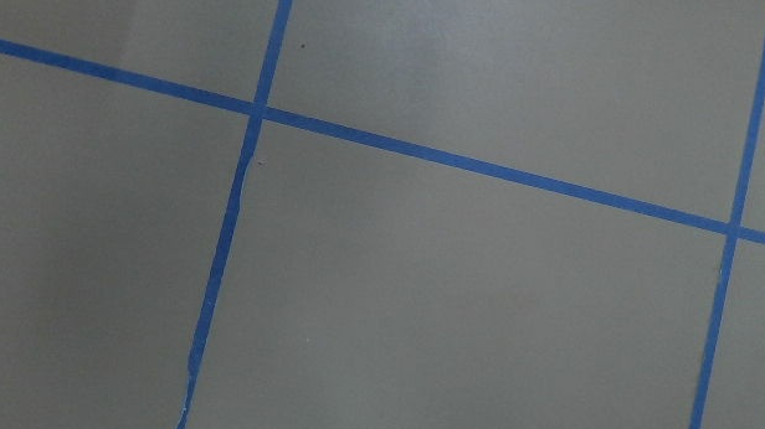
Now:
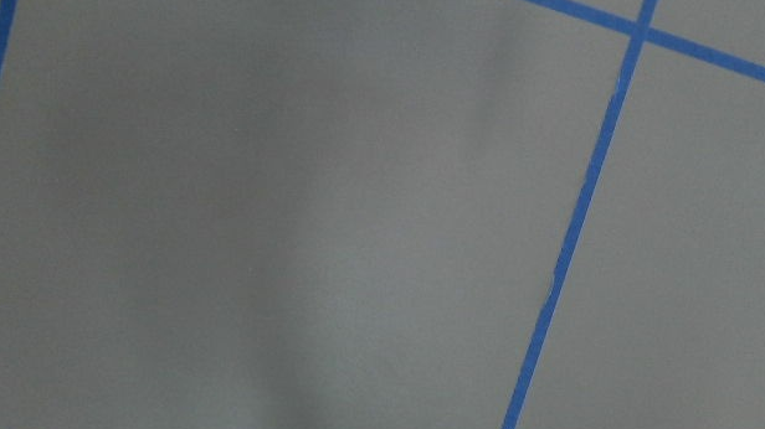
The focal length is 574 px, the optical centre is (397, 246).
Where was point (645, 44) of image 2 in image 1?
[738, 240]
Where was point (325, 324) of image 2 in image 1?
out of view
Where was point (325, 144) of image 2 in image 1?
[488, 344]
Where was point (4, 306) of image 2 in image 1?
out of view
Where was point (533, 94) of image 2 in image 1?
[654, 288]
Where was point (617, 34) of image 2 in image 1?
[716, 234]
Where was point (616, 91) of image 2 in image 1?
[720, 280]
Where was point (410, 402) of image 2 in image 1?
out of view
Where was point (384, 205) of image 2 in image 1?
[539, 392]
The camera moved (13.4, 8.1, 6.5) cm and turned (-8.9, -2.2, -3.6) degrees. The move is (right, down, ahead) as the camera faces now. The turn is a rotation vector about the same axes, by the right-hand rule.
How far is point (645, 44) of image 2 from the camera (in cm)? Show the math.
In image 1: (738, 240)
Lens distortion: small
Corrected for the turn = (738, 240) rotated by (8.9, 2.2, 3.6) degrees = (775, 172)
Disparity in x = 775 - 645 = 130 px
Pixels from centre = 775 - 397 = 378 px
Depth = (focal length * move right - pixels from centre * move ahead) / disparity = (574 * 13.4 - 378 * 6.5) / 130 = (7691.6 - 2457) / 130 = 5234.6 / 130 = 40.3 cm
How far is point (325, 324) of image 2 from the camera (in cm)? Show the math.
In image 1: out of view, so can't triangulate
Depth by eye: about 40.6 cm
